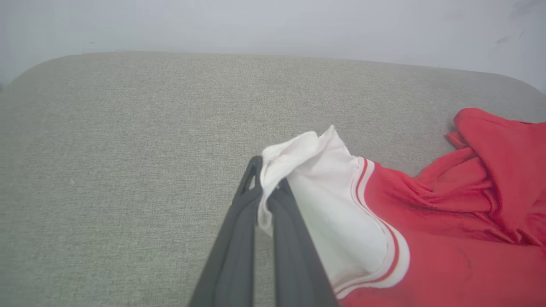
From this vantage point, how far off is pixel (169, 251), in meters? Estimated at 0.172 meters.
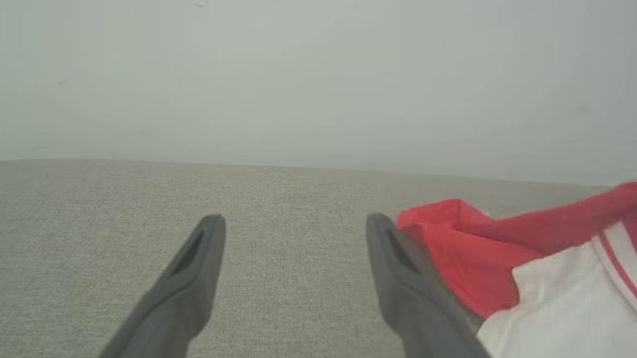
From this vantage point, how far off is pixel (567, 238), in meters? Estimated at 0.237 meters.
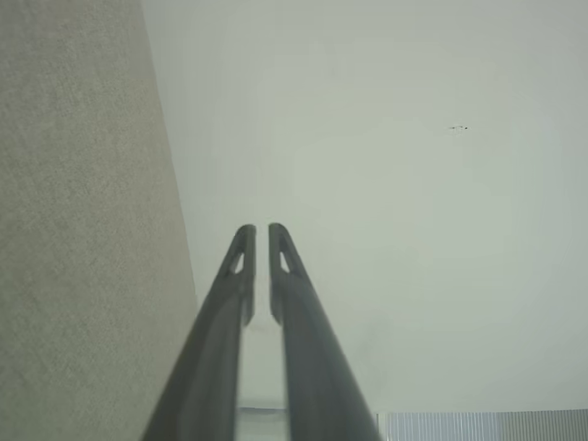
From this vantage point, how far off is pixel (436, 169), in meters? Estimated at 0.630 meters.
